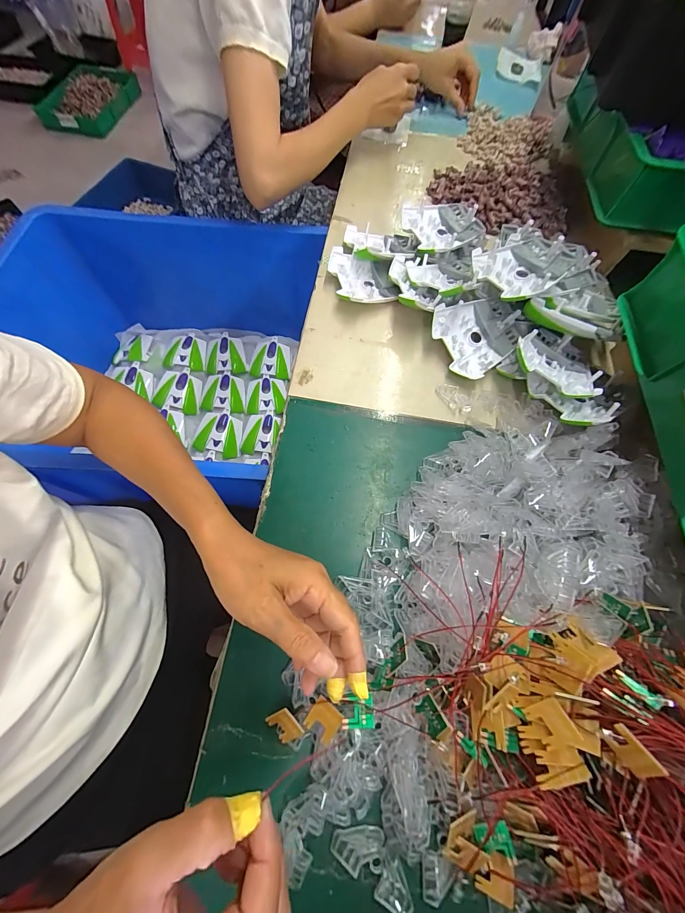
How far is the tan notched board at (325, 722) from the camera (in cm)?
25.9
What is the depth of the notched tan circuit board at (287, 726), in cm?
26.5
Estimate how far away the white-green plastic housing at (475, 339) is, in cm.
42.4
